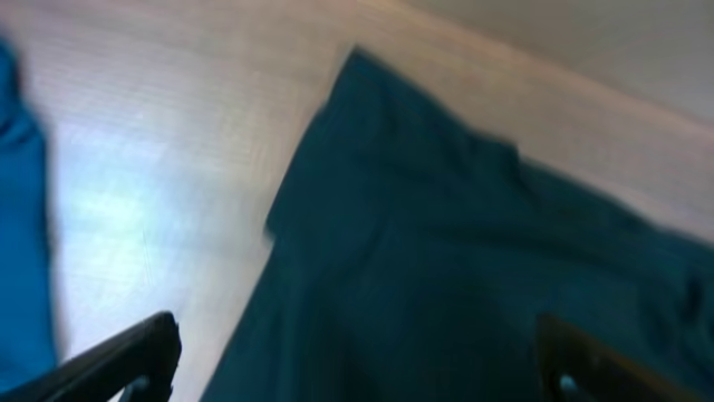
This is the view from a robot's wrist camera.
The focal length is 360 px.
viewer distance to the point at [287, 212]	260 millimetres.
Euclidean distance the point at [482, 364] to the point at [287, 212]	184 millimetres.
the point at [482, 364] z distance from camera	270 millimetres.
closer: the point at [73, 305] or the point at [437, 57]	The point at [73, 305].
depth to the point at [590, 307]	299 millimetres.
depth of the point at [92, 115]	244 millimetres.
